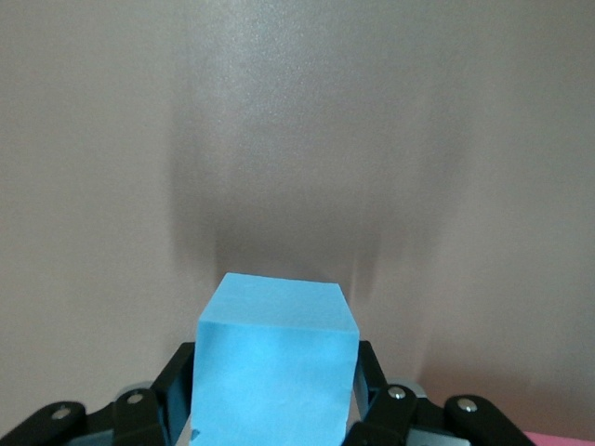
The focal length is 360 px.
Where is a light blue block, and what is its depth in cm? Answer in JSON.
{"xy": [275, 357], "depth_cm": 12.9}
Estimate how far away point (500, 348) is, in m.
0.196
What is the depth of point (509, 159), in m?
0.181
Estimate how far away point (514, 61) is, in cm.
17.4
